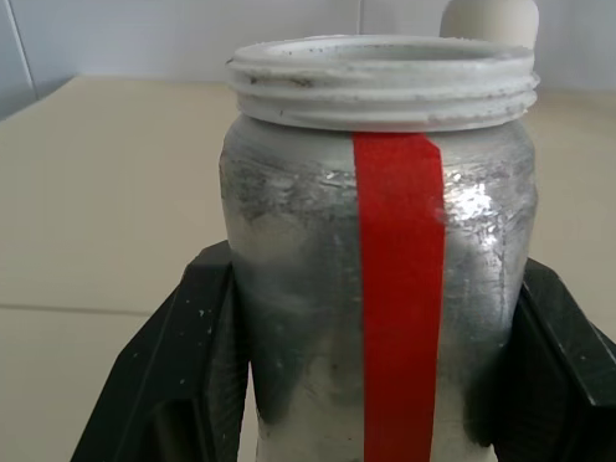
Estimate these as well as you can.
How much is the distance from the jar @ (298, 270) to point (150, 327)?
A: 5 mm B: 11 mm C: 3 mm D: 22 mm
D: 22 mm
Depth of point (210, 326) from the viewer?
A: 66 mm B: 135 mm
A: 66 mm
Is the jar @ (298, 270) out past 31 mm from the camera?
A: Yes B: No
A: Yes
how far point (494, 88) from point (210, 326)
A: 90 mm B: 170 mm C: 48 mm D: 25 mm
C: 48 mm
How far from the camera would you say point (150, 327) is?
A: 68 mm B: 41 mm C: 113 mm
A: 68 mm
What's the depth of point (473, 282) in this frame?
A: 62 mm B: 197 mm C: 110 mm D: 352 mm
A: 62 mm
From where this photo was taken, how far away is point (258, 86)?
A: 61 mm B: 32 mm
A: 61 mm
